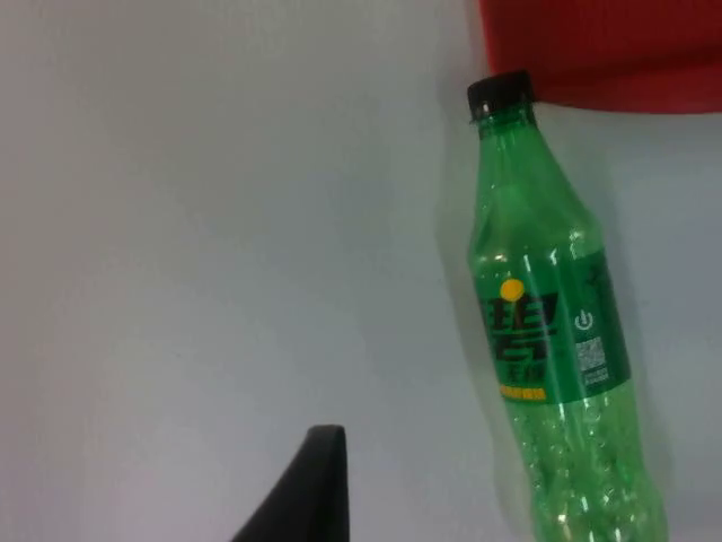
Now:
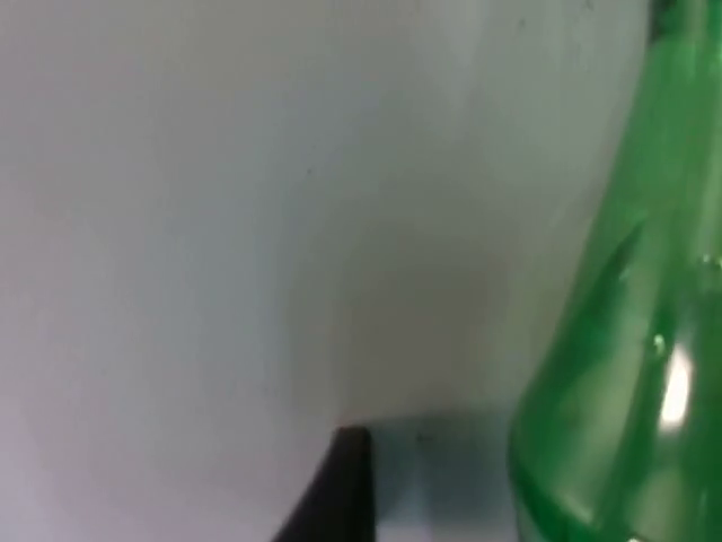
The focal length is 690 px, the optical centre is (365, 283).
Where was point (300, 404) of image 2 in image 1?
[403, 269]
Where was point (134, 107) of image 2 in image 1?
[350, 185]
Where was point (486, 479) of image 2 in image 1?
[467, 287]
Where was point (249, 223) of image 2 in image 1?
[382, 213]
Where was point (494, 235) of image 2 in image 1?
[455, 207]
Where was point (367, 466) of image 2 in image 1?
on the gripper
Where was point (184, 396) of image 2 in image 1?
[368, 269]
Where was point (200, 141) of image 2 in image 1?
[367, 192]
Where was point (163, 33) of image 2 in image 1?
[356, 165]
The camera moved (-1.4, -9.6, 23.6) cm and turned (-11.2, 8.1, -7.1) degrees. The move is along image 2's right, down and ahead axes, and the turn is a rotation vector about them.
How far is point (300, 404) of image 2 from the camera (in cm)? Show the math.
Match in image 1: (403, 269)
Lens distortion: small
Corrected for the turn = (403, 269) rotated by (11.2, -8.1, 7.1) degrees = (315, 131)
Disparity in y = 131 − 404 = -273 px
Pixels from centre = 131 − 283 = -152 px
Depth = (focal length × move down − pixels from centre × move ahead) ÷ disparity = (690 × (-9.6) − (-152) × 23.6) ÷ (-273) = (-6624 − (-3587.2)) ÷ (-273) = -3036.8 ÷ (-273) = 11.1 cm
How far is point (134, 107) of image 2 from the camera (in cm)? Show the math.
Match in image 1: (350, 185)
Lens distortion: small
Corrected for the turn = (350, 185) rotated by (11.2, -8.1, 7.1) degrees = (270, 32)
Disparity in x = 270 − 134 = 136 px
Pixels from centre = 270 − 365 = -95 px
Depth = (focal length × move right − pixels from centre × move ahead) ÷ disparity = (690 × (-1.4) − (-95) × 23.6) ÷ 136 = (-966 − (-2242)) ÷ 136 = 1276 ÷ 136 = 9.4 cm
